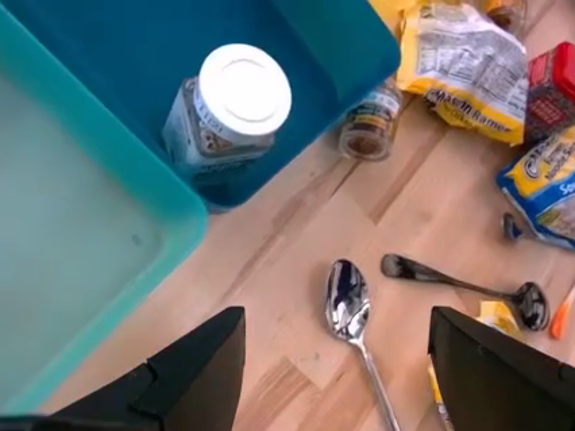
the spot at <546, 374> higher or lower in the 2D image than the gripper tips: lower
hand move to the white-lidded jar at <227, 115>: 44mm left, 44mm up, 109mm forward
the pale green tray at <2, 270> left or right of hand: left
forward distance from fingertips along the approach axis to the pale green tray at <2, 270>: 127mm
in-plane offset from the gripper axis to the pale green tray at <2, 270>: 179mm left, 40mm down
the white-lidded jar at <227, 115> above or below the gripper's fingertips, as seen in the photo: above
